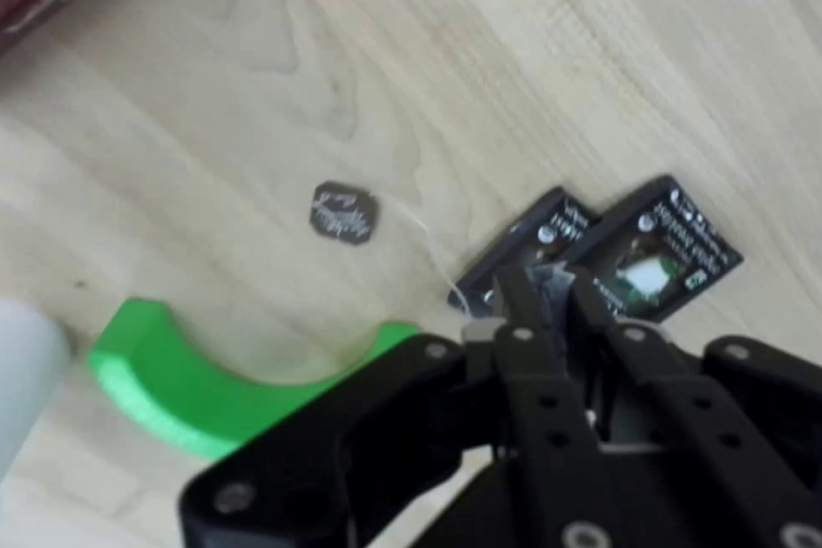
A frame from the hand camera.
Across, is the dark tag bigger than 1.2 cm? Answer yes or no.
yes

